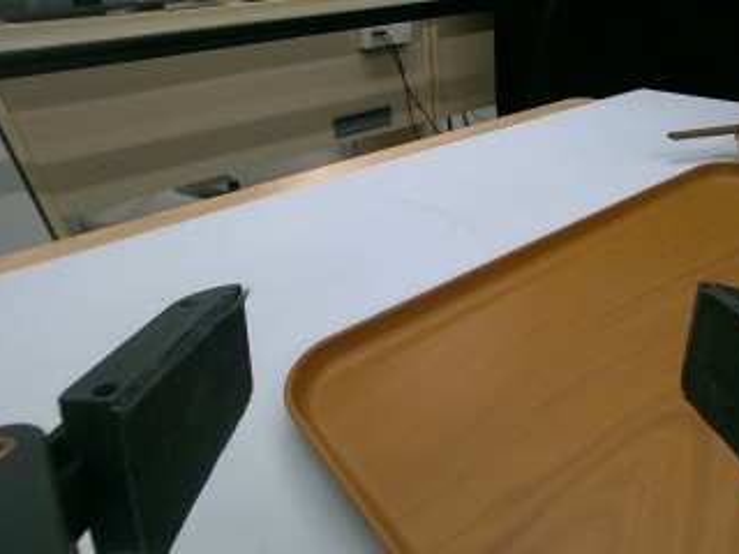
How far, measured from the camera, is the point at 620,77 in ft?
4.11

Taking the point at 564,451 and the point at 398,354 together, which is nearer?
the point at 564,451

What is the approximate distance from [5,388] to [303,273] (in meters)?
0.16

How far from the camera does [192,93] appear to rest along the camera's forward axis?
130.6 cm

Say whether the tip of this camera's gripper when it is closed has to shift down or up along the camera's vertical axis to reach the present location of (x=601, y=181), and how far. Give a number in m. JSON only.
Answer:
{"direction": "up", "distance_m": 0.083}

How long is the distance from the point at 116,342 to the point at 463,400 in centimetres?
18.5

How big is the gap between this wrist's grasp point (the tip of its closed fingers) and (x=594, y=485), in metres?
0.10

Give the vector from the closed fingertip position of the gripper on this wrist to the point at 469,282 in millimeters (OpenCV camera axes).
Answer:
(34, -3, 154)

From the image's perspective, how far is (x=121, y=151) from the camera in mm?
1288

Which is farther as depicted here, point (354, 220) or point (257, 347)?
point (354, 220)

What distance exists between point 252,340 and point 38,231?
1.22 meters

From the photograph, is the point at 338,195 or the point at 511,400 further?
the point at 338,195

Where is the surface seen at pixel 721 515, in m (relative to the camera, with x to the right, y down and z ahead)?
(0.108, 0.074, 0.144)

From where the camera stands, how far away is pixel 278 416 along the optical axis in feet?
0.69

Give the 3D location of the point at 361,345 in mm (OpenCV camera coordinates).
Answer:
(-3, 32, 236)

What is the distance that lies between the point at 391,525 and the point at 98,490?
117 mm

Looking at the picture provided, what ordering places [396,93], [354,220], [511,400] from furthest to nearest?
[396,93]
[354,220]
[511,400]

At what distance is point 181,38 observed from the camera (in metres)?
0.98

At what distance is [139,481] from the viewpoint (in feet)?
0.21

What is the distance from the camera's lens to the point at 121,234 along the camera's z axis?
0.45 meters

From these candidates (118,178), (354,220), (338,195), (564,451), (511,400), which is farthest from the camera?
(118,178)

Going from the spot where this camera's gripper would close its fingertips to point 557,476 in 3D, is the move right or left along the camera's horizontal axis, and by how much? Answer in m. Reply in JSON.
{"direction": "right", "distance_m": 0.044}

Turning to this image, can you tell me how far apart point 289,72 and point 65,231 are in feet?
2.31

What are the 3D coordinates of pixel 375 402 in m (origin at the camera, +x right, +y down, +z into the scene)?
(0.003, 0.052, 0.208)

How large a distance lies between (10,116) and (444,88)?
46.42 inches

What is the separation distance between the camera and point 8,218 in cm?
119.5

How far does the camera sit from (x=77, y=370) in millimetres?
256
